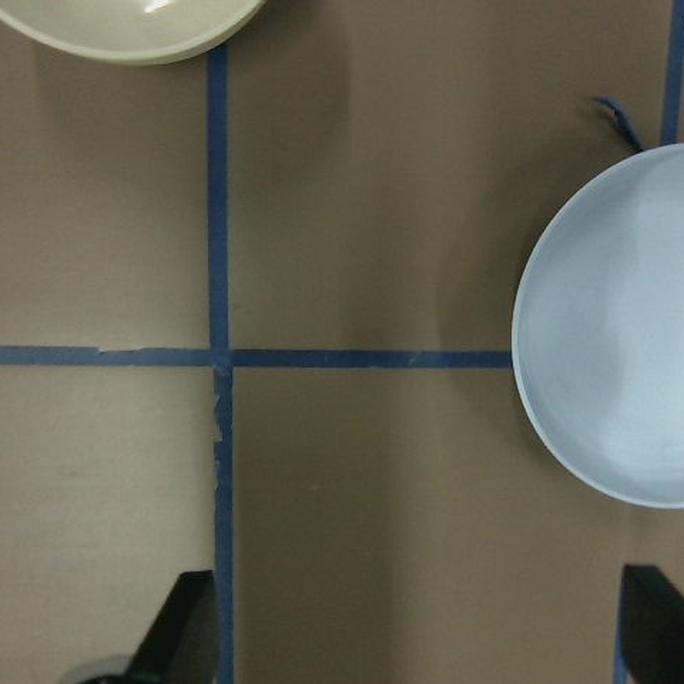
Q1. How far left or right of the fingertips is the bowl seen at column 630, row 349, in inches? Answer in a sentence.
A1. Centering the tool tip on the bowl seen at column 630, row 349 calls for a sideways translation of 5.5 in to the right.

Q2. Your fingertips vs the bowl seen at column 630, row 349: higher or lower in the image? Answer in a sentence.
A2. The fingertips are lower in the image.

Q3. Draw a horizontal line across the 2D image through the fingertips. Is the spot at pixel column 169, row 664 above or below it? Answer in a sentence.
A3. The spot at pixel column 169, row 664 appears below the fingertips in the 2D image.

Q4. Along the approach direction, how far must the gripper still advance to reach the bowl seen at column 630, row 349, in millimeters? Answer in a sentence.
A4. The approach-axis offset between the TCP and the bowl seen at column 630, row 349 is 223 mm.

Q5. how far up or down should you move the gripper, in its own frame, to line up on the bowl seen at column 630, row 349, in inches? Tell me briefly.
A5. The gripper should go 1.2 in up.

